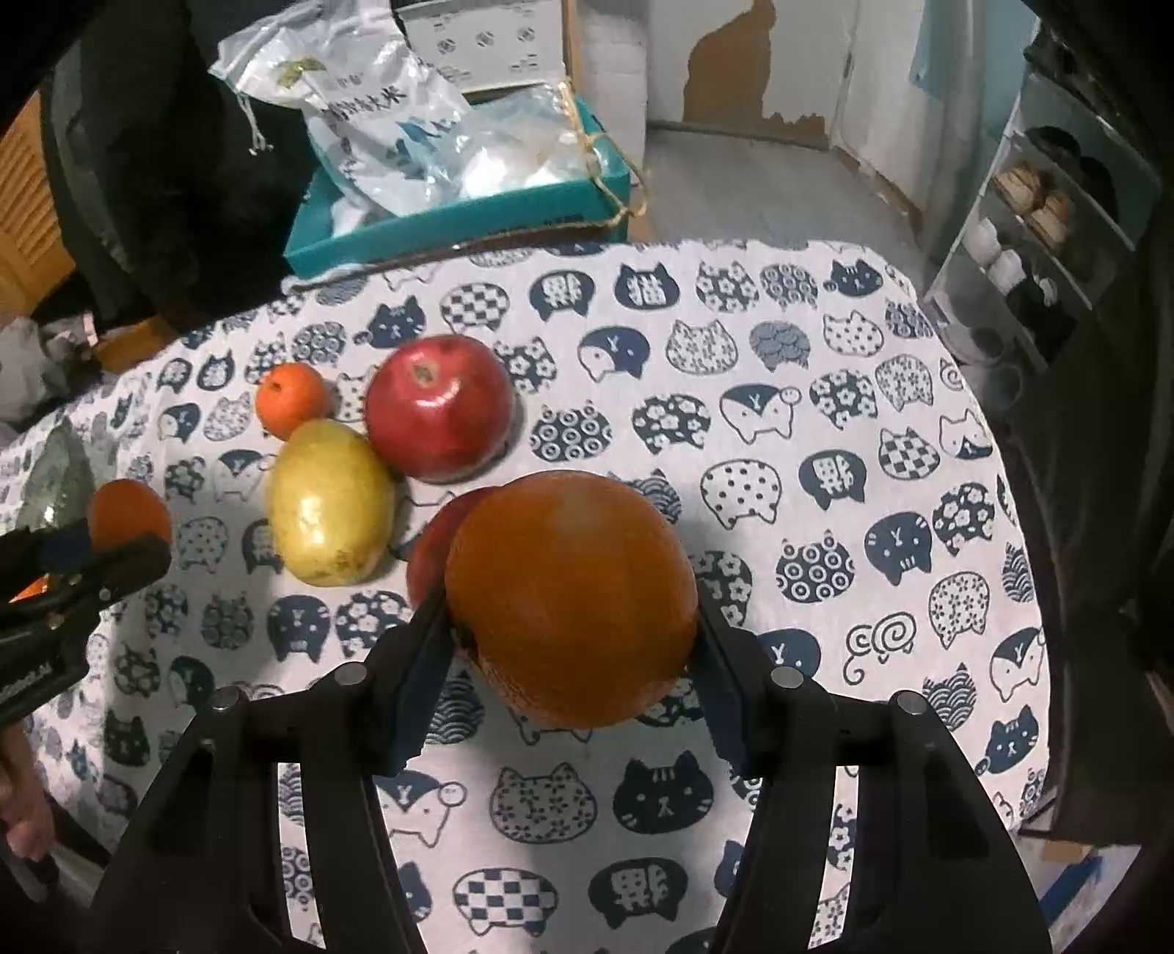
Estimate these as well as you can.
Does moving the yellow pear rightward, as the camera sees it, eat into the gap between it and the orange at (569, 581)?
Answer:
yes
Would the test x < width / 2 evaluate to true for the yellow pear?
Answer:
yes
A robot must accept the correct claim about distance to the camera. Which does it accept: the yellow pear is nearer or the orange at (569, 581) is nearer?
Answer:
the orange is nearer
